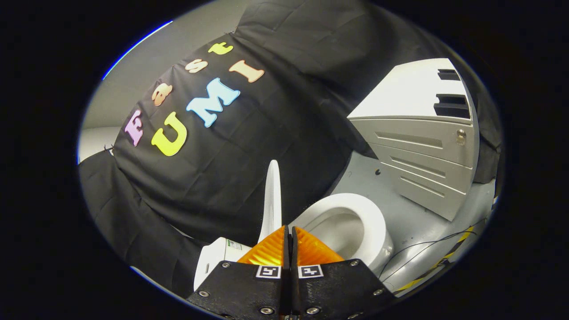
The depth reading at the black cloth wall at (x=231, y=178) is 97 centimeters.
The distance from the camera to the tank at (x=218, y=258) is 36 centimeters.
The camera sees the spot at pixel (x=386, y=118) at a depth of 28 centimeters.
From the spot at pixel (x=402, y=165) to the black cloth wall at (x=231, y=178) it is 99 centimeters.
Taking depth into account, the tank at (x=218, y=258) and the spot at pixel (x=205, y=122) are 98 centimeters apart.
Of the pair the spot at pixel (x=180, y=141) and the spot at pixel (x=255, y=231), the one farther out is the spot at pixel (x=255, y=231).
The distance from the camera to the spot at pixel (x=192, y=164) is 88 centimeters.
